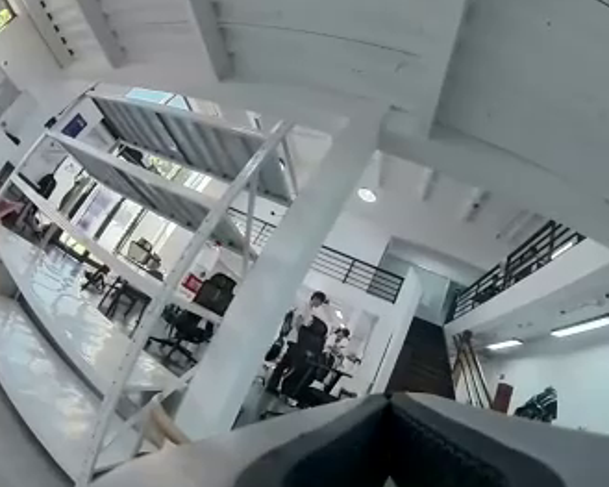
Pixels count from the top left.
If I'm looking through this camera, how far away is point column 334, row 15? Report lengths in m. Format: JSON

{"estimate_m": 1.652}

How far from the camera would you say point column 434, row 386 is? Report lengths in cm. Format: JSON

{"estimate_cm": 407.9}

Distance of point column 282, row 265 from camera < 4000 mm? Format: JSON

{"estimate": true}

